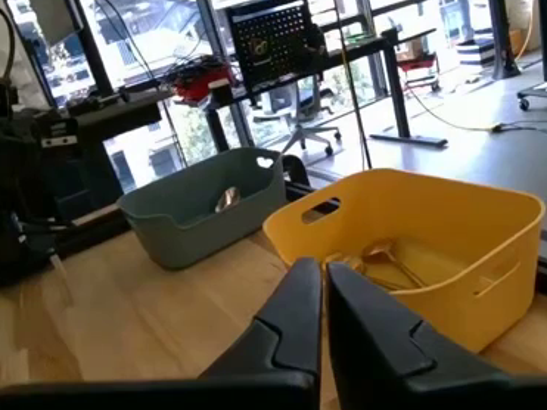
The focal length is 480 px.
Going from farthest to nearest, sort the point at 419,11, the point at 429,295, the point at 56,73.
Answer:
1. the point at 419,11
2. the point at 56,73
3. the point at 429,295

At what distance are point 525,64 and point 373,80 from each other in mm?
1471

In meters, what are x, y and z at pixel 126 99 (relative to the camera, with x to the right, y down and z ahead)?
(-0.364, -0.262, 1.190)

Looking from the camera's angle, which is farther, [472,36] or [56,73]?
[472,36]

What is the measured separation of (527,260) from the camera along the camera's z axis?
318 mm

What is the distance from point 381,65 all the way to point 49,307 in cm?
383.1

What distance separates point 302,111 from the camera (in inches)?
145.99

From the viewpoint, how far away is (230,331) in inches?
16.99

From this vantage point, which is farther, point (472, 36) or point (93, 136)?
point (472, 36)

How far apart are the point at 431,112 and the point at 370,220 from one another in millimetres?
3582

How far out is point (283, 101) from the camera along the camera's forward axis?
3.721 m

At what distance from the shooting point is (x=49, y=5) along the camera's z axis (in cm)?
113.0

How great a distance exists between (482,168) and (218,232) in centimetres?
246.2

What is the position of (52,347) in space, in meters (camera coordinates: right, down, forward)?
(-0.224, 0.144, 0.491)

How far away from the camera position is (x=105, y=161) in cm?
331.1

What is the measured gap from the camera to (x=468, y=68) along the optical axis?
451.0 cm

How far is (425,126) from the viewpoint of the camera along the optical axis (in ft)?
11.847

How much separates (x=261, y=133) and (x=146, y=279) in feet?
10.628

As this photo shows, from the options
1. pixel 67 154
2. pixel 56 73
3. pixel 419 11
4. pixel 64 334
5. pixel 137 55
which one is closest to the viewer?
pixel 64 334

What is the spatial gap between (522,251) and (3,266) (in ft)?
2.146

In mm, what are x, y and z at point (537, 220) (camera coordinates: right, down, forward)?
(176, 10, 312)

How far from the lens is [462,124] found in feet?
11.171
